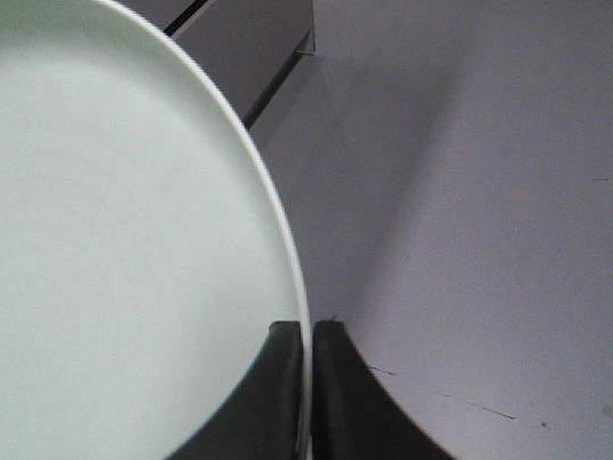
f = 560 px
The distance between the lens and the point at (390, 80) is 185.0 cm.
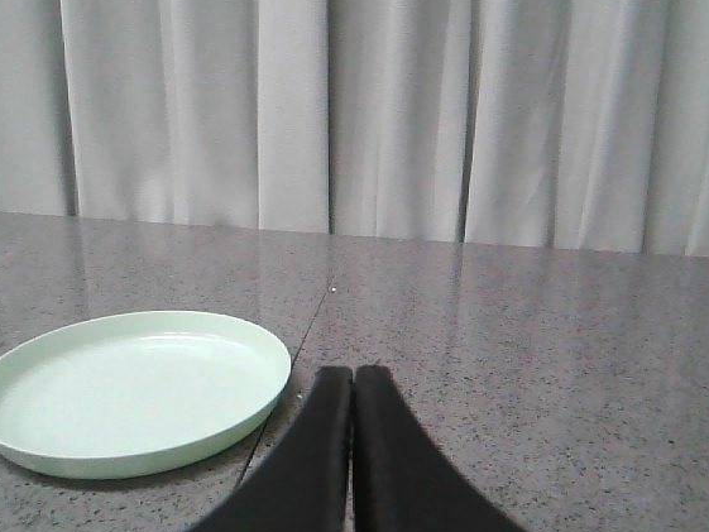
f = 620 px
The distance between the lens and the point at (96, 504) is 32.8 cm.
